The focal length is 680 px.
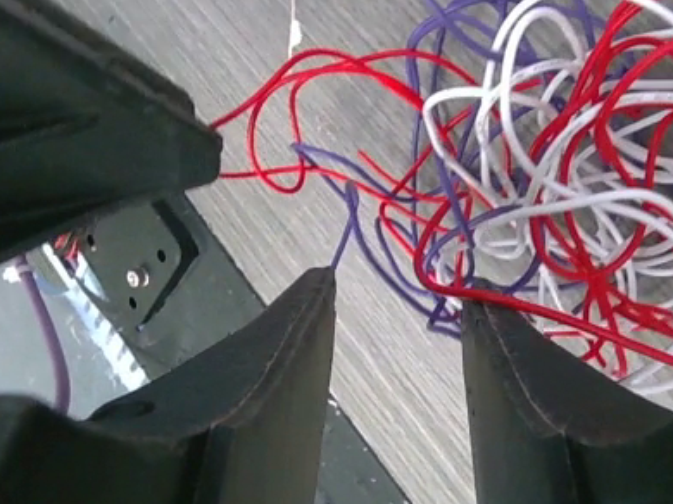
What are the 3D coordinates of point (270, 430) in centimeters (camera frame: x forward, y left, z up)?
(8.4, 0.8, -2.1)

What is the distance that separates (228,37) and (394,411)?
0.159m

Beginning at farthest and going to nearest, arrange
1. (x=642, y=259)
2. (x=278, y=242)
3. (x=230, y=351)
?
(x=278, y=242), (x=642, y=259), (x=230, y=351)

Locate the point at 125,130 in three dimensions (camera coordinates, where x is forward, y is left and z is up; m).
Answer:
(0.146, 0.044, 0.026)

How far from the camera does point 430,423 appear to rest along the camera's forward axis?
254mm

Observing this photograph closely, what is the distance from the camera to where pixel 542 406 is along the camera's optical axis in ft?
0.249

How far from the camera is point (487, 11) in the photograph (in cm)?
19.3

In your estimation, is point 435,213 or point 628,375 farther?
point 435,213

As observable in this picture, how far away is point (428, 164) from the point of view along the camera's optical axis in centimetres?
22.2

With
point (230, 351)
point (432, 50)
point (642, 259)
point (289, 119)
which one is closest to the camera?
point (230, 351)

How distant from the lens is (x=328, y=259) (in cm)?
26.4

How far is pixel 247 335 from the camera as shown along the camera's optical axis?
108 mm

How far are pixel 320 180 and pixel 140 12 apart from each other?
11.7 cm

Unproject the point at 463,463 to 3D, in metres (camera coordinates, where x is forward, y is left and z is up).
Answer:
(0.249, -0.047, -0.077)

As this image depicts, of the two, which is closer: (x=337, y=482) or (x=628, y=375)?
(x=628, y=375)

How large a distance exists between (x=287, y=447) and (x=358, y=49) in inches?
6.44

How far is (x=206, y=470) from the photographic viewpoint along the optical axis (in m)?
0.059

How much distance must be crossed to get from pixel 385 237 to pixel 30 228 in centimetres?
12.6

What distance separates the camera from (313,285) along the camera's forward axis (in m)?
0.136

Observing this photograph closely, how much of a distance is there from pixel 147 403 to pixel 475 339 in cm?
5.5

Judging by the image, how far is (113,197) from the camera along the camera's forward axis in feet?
0.509

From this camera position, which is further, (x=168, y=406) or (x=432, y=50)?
(x=432, y=50)

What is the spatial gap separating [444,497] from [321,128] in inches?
5.77
